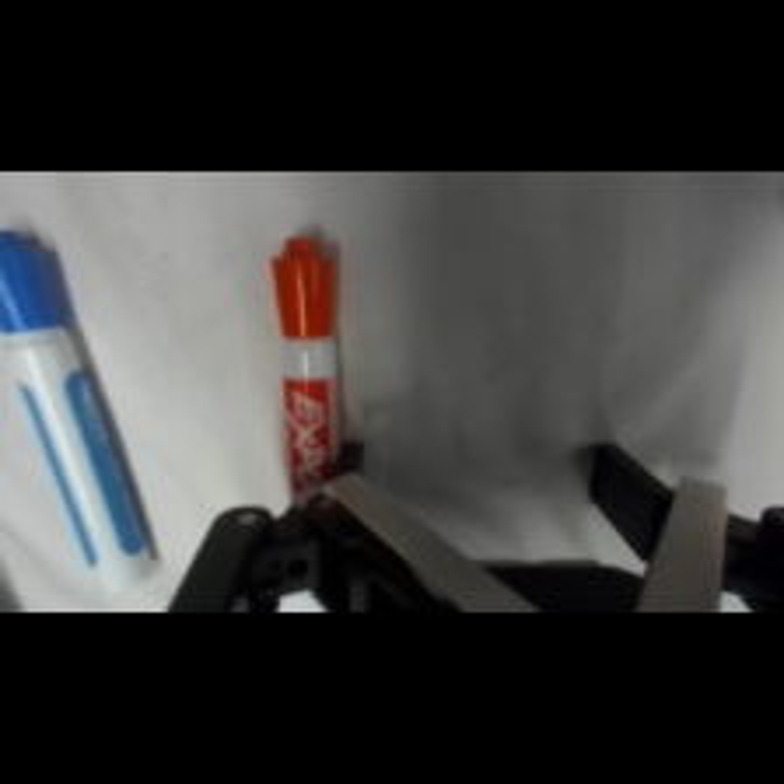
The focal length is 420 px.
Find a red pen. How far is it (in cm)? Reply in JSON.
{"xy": [302, 274], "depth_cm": 11.8}
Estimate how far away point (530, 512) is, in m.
0.149
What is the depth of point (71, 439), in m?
0.131
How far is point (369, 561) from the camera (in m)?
0.090
